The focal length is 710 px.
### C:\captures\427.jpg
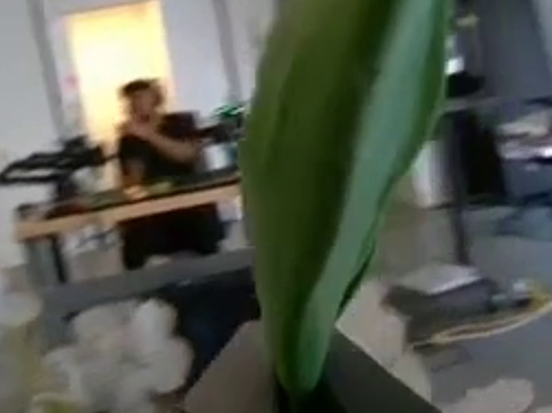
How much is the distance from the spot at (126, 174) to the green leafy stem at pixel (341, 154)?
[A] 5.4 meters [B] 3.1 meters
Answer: B
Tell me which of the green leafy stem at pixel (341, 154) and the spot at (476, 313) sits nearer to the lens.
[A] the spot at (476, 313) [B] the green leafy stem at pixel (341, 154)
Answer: B
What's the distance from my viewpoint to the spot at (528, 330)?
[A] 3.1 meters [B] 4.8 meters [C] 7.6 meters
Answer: A
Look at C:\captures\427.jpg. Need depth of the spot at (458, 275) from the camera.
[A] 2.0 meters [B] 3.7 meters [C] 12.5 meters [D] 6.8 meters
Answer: B
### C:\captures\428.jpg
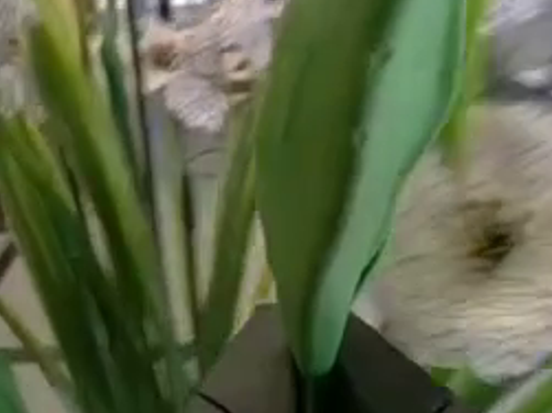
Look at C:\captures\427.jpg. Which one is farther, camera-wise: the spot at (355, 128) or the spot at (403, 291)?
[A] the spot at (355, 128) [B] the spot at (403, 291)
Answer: B
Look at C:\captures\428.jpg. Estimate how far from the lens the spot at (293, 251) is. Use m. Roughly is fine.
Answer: 0.1 meters
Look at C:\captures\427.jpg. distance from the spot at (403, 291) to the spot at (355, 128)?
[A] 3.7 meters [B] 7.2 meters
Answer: A
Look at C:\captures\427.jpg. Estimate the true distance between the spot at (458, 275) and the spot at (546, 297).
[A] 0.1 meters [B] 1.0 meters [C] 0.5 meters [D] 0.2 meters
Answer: C
